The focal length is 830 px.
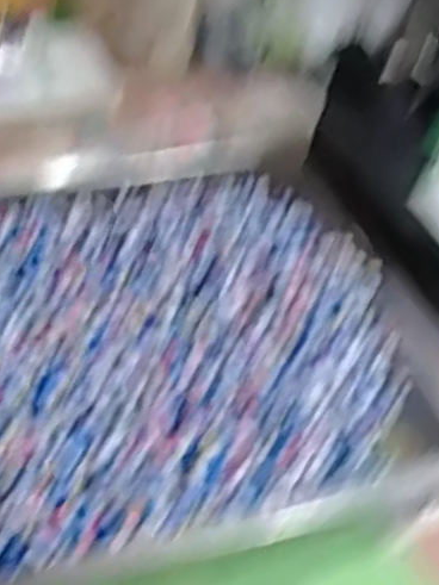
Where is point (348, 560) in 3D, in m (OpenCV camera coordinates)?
(0.063, 0.131, 0.430)

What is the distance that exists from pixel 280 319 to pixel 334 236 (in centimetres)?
6.8

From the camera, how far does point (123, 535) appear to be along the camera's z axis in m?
0.382

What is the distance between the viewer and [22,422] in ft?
1.287

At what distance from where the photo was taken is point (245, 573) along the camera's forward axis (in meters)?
0.415

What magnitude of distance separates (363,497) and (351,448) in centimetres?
4.7

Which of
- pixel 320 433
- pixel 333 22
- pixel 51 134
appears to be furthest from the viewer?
pixel 333 22

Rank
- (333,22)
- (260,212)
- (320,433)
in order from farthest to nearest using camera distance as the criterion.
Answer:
(333,22) → (260,212) → (320,433)

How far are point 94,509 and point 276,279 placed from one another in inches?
6.78

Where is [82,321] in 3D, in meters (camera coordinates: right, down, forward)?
(-0.074, 0.015, 0.445)

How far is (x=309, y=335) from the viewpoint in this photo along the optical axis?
466mm

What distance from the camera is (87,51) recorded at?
0.650m

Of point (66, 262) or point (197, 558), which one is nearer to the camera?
point (197, 558)

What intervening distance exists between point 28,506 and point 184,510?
74mm

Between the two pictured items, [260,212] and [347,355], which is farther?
[260,212]

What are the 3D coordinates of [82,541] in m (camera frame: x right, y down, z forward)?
(-0.063, 0.113, 0.383)

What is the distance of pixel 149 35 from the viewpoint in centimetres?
62.7

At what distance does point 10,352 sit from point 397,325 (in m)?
0.223

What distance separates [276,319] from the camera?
1.548ft

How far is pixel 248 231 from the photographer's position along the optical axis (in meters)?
0.513

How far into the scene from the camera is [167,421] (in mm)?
427

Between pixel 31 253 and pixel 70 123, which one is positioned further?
pixel 70 123

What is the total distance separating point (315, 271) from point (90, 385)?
0.506 ft
